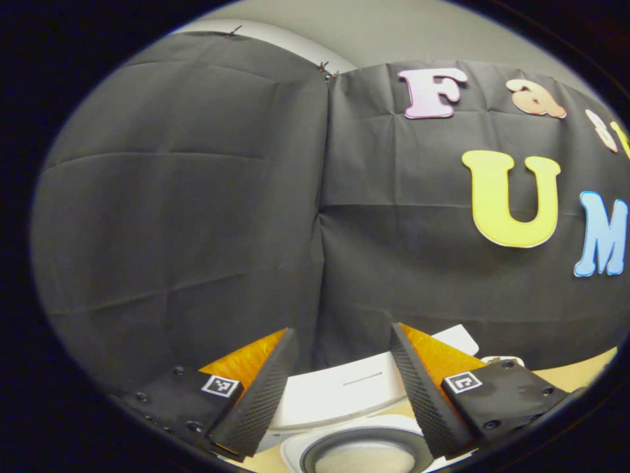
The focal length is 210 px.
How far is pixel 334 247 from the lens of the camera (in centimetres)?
79.6

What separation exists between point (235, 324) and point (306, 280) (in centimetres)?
32.7

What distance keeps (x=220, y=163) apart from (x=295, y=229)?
365mm

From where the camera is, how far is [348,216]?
29.74 inches

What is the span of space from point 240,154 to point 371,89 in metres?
0.668

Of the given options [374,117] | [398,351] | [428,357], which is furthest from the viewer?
[374,117]

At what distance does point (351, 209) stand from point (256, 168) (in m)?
0.371

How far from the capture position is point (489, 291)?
17.13 inches

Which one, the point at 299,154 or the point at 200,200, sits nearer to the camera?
the point at 200,200

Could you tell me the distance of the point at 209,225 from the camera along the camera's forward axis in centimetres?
53.6

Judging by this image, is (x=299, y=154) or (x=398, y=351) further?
(x=299, y=154)

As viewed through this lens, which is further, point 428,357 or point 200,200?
point 200,200

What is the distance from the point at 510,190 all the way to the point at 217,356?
108.0cm

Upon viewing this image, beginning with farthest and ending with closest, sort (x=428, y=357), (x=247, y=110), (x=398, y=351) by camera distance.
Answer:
(x=247, y=110), (x=398, y=351), (x=428, y=357)

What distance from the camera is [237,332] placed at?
0.584 meters

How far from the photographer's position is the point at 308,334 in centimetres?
77.5

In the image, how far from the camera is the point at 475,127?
0.448m

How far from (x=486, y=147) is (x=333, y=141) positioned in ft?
2.010

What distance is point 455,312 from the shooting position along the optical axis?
0.500 metres

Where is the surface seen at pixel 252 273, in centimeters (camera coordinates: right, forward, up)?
(-19.9, 63.5, -13.1)

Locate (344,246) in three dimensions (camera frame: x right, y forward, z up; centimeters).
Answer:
(11.0, 76.7, -4.0)

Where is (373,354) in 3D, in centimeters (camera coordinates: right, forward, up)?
(20.8, 67.0, -52.1)

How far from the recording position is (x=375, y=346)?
0.664 m
